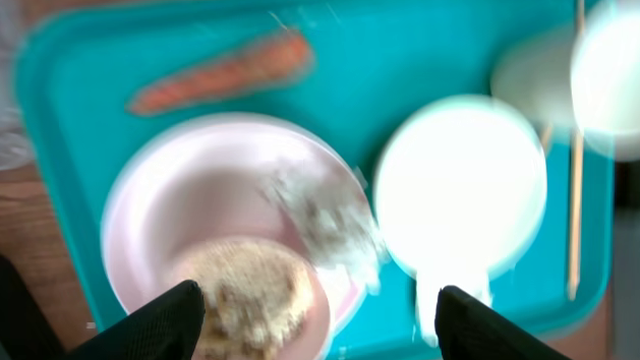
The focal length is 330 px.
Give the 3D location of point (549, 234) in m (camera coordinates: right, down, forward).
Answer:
(0.198, 0.047, 0.282)

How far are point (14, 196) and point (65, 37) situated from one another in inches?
4.52

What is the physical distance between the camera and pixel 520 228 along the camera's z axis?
22.9cm

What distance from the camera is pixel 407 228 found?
0.221 metres

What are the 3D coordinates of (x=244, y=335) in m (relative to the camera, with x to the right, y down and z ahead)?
(-0.053, 0.110, 0.233)

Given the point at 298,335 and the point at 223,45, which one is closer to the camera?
the point at 223,45

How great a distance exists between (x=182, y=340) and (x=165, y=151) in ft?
0.516

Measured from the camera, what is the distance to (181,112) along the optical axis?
0.224 m

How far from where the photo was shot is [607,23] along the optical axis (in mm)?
164

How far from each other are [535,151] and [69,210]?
31.0cm

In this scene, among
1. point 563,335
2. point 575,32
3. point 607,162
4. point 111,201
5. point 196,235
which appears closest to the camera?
point 575,32

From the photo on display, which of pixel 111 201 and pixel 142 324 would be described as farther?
pixel 111 201

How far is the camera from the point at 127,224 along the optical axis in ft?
0.741

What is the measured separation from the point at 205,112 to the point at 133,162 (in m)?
0.060

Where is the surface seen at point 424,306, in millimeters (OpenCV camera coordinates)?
(88, 106, 276)

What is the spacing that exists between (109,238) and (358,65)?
0.208 meters

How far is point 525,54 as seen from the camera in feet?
0.688

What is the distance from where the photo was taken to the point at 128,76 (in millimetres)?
216

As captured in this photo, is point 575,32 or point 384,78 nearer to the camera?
point 575,32

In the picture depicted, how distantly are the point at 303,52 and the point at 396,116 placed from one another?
0.275 ft

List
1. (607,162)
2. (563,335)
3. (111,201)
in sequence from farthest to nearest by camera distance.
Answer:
1. (563,335)
2. (607,162)
3. (111,201)

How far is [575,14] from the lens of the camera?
24.6 centimetres

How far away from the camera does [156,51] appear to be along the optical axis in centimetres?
21.5
